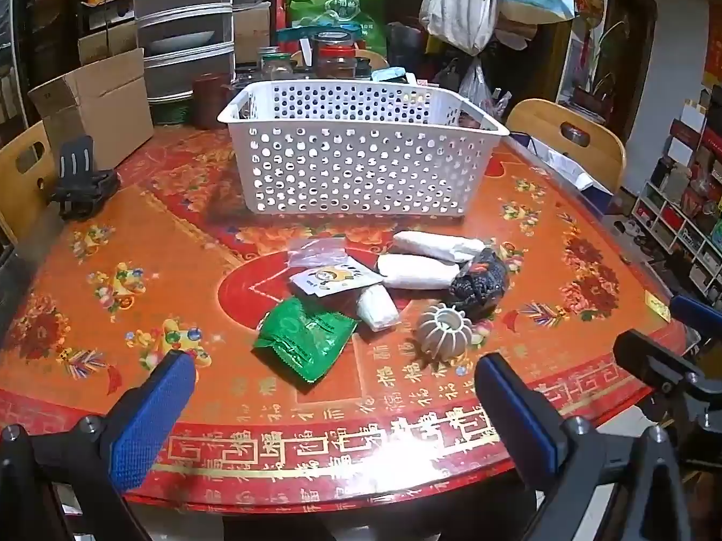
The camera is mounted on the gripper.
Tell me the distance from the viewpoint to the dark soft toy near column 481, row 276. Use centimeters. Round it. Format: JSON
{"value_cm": 25}
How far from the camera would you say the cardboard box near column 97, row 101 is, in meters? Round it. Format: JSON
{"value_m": 0.39}
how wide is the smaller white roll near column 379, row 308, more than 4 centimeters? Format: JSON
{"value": false}
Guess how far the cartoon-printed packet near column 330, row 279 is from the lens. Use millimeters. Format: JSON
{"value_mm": 267}
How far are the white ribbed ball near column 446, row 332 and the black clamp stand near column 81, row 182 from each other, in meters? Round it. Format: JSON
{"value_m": 0.48}
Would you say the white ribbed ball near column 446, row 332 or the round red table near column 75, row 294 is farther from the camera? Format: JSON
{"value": "round red table"}
